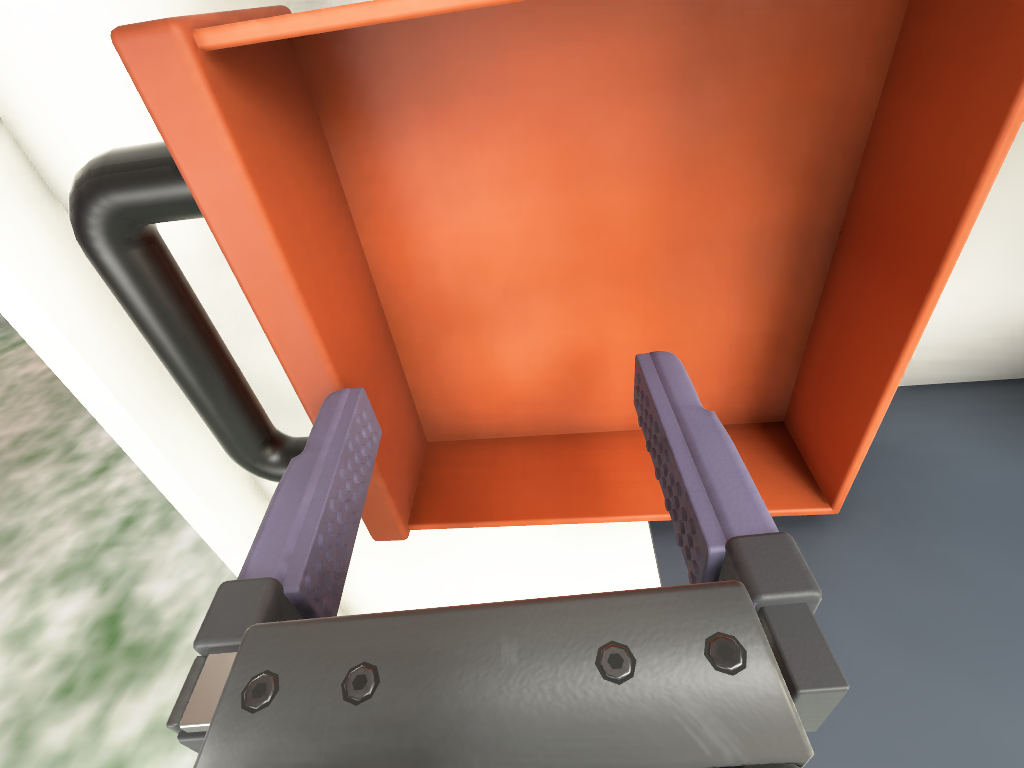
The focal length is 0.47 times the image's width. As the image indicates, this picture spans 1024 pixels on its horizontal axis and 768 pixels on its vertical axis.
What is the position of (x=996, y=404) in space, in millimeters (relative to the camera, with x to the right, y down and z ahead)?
(183, 8, 188)

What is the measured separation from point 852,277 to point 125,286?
0.18 meters

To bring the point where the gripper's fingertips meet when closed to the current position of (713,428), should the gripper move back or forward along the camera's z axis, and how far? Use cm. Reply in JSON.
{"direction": "back", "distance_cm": 3.1}

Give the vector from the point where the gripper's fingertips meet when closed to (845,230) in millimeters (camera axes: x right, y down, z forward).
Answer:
(93, -44, 3)

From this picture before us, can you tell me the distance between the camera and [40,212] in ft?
0.53

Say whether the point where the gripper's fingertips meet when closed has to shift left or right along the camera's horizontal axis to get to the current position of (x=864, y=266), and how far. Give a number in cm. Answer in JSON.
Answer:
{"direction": "right", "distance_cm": 9.3}

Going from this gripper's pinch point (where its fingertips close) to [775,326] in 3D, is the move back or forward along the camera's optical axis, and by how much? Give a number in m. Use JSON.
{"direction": "forward", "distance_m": 0.026}

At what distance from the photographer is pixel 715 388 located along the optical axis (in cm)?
17.3

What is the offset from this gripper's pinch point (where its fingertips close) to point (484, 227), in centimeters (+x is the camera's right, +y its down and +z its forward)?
(-0.5, -4.7, 1.0)

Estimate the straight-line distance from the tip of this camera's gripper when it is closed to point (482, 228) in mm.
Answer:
48

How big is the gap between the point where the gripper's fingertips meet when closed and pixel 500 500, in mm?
54

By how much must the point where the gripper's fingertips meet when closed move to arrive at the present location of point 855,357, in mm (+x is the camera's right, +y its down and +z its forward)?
(95, -10, 3)

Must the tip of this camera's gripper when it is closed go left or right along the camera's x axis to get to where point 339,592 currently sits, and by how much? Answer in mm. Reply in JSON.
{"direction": "left", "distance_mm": 32}

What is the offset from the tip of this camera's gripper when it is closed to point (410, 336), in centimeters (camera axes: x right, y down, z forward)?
(-3.1, -1.9, 3.5)

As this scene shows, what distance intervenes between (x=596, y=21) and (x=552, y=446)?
12.9cm

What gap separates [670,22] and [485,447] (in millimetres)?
139

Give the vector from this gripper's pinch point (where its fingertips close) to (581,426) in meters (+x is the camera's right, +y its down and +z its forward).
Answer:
(0.029, 0.013, 0.057)

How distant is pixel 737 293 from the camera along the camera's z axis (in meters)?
0.15

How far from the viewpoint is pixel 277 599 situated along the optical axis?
83 mm

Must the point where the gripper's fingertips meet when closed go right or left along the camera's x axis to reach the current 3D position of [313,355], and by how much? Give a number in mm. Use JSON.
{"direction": "left", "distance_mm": 45}
